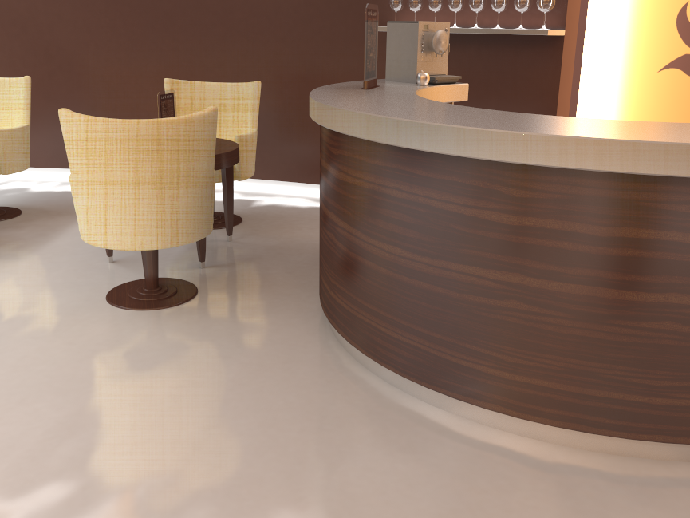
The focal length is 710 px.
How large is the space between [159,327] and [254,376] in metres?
0.71

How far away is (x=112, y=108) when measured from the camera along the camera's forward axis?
6329mm

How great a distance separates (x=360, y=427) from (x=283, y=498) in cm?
48

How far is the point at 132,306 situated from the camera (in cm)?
365

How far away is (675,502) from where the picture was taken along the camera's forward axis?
7.26 ft

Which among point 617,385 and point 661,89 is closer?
point 617,385

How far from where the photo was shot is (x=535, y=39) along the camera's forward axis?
483cm

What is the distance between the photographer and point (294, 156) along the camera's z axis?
19.9 feet

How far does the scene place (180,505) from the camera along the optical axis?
2.18m

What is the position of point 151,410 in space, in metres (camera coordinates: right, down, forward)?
(-0.73, 0.57, 2.70)

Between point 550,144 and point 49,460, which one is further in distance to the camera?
point 49,460

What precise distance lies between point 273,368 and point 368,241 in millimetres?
707

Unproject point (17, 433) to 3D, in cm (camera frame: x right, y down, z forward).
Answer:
(-116, 62, 254)

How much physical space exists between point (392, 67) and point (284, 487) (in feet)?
8.69

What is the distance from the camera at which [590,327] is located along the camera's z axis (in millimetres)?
2310

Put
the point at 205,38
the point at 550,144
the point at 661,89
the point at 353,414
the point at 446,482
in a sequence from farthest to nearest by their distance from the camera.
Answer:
the point at 205,38 > the point at 661,89 > the point at 353,414 > the point at 446,482 > the point at 550,144

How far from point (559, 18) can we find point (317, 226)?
2.20 meters

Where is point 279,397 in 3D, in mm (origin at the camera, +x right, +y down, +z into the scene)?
(-257, 546, 2805)

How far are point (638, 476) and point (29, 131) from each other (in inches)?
184

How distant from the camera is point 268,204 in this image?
5785mm

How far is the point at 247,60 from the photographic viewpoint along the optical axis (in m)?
5.95

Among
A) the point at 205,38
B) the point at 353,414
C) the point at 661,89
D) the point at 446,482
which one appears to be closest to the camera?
the point at 446,482

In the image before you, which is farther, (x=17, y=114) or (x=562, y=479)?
(x=17, y=114)
